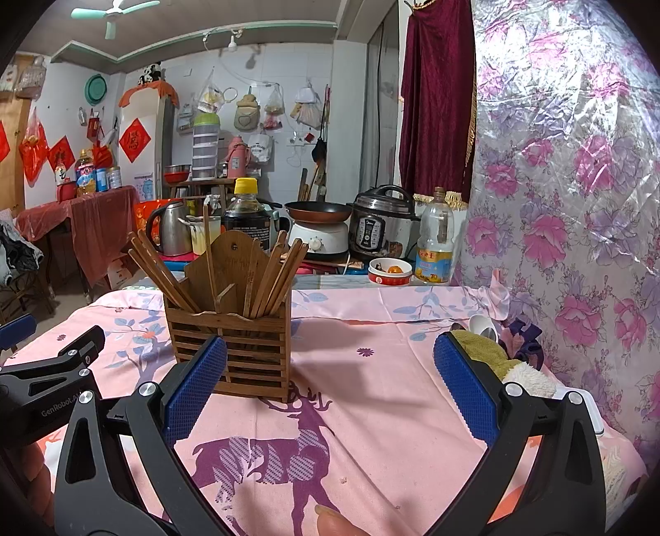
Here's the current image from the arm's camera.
Depth order question: does the holder at (231,326) come after pixel (509,202) going away from the camera?

No.

Which lies at the greater depth: the chopsticks at (159,272) or the yellow cloth at (491,355)?

The yellow cloth.

Is the spoons at (481,326) nearer the camera than pixel (302,119), or is it the reverse?

The spoons at (481,326).

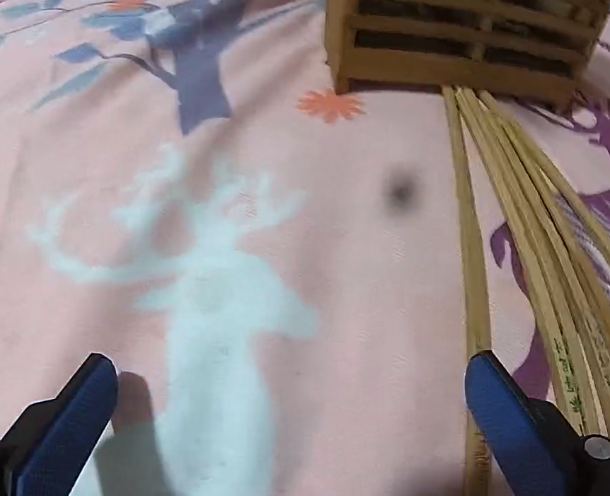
Depth order question: does pixel (262,205) come after pixel (120,347) going away from the camera?

Yes.

Which lies at the greater depth: pixel (458,226) or pixel (247,44)?

Pixel (247,44).

Is pixel (126,294) nearer the camera than the pink deer-print cloth at (79,151), or is it the reverse?

Pixel (126,294).

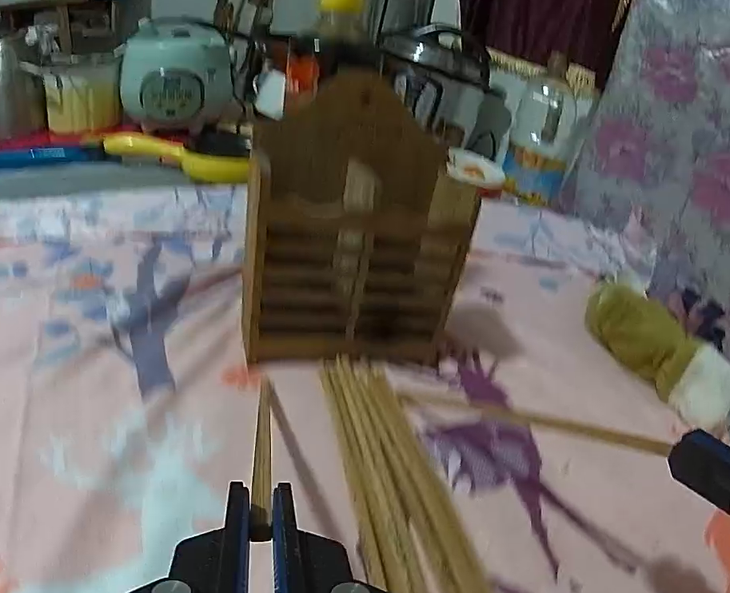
Depth order question: does pixel (436,532) come after pixel (162,182) going away from the camera?

No.

Which lies at the greater depth: the brown wooden slatted utensil holder at (359,231) or pixel (440,84)?

Pixel (440,84).

Is pixel (339,280) nearer the camera than pixel (73,59), or is it the reverse?

Pixel (339,280).

